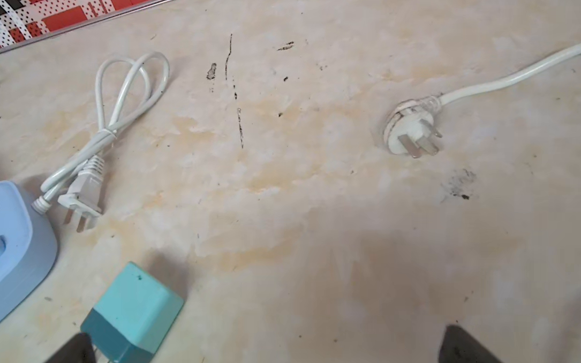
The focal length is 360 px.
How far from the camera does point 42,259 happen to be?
0.254 m

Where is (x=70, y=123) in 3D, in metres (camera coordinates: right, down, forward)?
(-0.226, -0.057, 0.349)

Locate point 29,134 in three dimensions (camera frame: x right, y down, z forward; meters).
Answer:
(-0.275, -0.047, 0.355)

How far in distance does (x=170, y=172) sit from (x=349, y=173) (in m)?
0.143

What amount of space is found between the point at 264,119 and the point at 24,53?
15.41 inches

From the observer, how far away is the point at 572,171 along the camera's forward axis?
0.221 m

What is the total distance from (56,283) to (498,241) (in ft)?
0.957

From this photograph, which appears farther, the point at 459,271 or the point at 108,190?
the point at 108,190

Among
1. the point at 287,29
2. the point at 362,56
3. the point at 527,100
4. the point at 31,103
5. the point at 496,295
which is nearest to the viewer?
the point at 496,295

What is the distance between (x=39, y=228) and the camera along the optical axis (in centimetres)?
25.7

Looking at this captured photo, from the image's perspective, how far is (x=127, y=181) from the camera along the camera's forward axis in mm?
292

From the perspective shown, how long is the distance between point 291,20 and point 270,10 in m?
0.034

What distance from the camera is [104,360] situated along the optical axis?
0.736ft

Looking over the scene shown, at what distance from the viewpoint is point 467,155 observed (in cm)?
23.9

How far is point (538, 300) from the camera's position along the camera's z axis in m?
0.193

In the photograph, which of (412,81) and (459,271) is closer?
(459,271)

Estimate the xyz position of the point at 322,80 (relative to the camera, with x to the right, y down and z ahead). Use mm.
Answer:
(26, -81, 300)

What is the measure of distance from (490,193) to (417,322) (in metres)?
0.085

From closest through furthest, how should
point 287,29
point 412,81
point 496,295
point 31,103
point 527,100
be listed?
1. point 496,295
2. point 527,100
3. point 412,81
4. point 287,29
5. point 31,103

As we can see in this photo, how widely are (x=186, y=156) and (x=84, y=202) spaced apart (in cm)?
8.3

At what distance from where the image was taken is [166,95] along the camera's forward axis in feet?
1.105

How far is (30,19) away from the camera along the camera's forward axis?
49.5cm

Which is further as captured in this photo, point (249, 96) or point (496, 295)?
point (249, 96)
